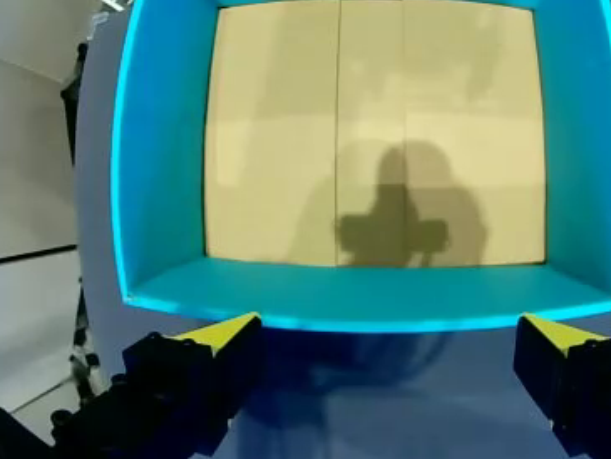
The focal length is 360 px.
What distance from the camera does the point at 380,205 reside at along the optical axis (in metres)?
0.331

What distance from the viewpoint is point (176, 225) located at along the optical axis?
32.7 cm

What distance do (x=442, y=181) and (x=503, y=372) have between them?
226 mm

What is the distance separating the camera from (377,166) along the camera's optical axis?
327 millimetres

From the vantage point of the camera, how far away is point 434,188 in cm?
31.7

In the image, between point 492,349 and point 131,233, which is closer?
point 131,233

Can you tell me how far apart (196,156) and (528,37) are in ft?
1.217

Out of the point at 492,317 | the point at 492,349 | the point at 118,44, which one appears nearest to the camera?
the point at 492,317

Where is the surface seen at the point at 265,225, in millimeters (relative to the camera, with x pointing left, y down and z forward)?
(41, -4, 360)

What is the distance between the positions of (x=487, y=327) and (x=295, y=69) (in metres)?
0.292

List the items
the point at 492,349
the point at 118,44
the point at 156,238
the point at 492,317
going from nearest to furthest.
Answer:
1. the point at 492,317
2. the point at 156,238
3. the point at 492,349
4. the point at 118,44

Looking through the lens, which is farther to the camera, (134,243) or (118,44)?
(118,44)

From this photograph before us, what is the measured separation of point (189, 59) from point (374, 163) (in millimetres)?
215

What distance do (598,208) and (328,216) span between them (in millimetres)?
241

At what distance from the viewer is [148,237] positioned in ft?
0.929

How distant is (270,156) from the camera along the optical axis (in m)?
0.350

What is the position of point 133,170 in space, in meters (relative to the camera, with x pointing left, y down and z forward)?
(0.141, -0.042, 0.259)

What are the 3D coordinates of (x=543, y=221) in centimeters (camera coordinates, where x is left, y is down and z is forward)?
(-23.4, -0.2, 29.5)

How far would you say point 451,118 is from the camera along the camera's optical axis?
30.5cm

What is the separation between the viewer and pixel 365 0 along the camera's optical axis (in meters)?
0.308

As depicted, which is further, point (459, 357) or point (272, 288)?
point (459, 357)

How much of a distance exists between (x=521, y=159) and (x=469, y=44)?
5.11 inches

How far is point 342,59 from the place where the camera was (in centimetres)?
32.2
